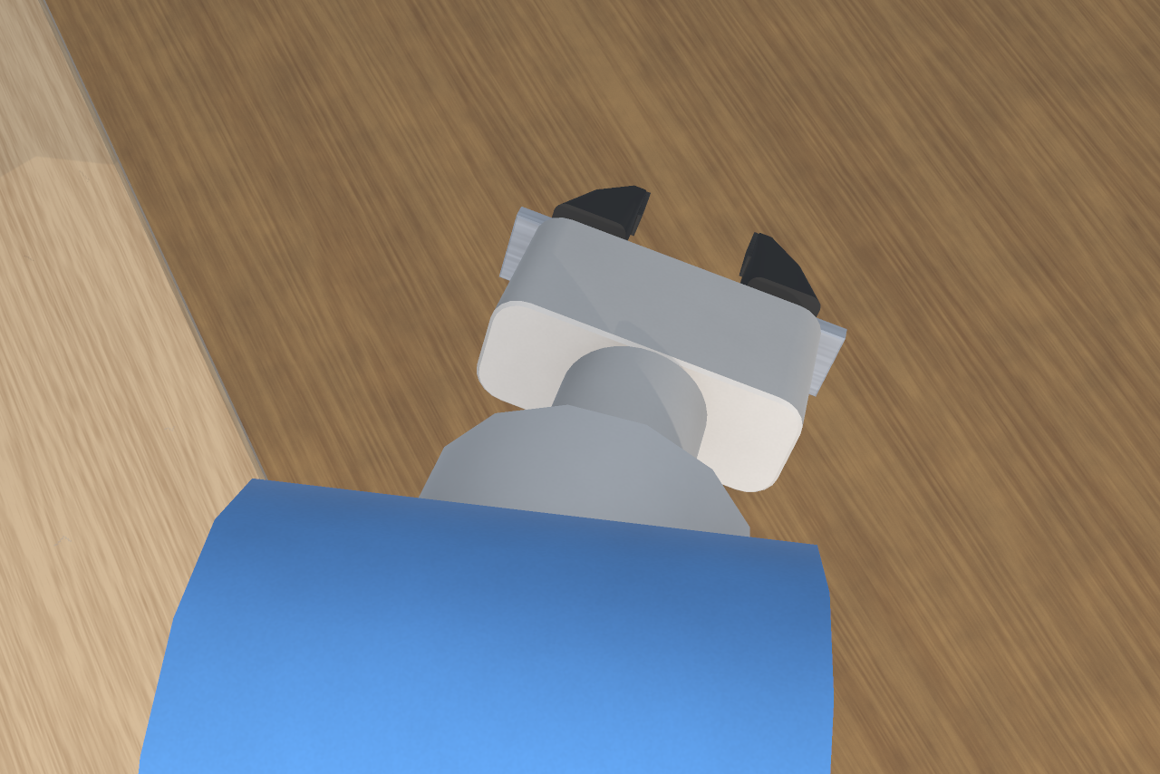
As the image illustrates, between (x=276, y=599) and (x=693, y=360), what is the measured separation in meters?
0.157

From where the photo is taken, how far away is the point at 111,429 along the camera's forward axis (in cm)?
55.8

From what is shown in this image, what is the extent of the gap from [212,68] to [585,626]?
1.461 meters

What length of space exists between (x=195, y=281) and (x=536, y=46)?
473mm

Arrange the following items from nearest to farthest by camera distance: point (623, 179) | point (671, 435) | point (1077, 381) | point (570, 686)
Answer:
1. point (570, 686)
2. point (671, 435)
3. point (1077, 381)
4. point (623, 179)

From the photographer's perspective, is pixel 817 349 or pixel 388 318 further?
pixel 388 318

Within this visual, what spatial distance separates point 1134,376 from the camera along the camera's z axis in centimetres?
144.1

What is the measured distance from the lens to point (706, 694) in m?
0.240

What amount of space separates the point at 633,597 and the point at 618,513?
0.124 feet

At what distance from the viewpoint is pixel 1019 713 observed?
130.1cm

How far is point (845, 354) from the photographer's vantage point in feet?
4.753

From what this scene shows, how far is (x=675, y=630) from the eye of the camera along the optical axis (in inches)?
9.80

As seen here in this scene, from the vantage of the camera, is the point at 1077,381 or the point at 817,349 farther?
the point at 1077,381

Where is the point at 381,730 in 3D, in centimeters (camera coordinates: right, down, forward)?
(-3.4, 5.9, 23.7)

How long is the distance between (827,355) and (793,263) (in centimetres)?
3.4

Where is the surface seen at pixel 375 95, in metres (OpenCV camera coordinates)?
(-0.232, -0.330, 1.574)

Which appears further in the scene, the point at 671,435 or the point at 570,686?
the point at 671,435

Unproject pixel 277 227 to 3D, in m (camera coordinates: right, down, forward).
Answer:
(-0.327, -0.173, 1.504)

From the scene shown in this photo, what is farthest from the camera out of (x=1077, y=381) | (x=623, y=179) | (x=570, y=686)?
(x=623, y=179)

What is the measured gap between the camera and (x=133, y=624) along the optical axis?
0.526 metres

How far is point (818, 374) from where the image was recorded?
1.374 ft

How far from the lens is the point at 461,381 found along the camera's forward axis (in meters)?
1.433

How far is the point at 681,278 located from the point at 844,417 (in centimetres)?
105.1
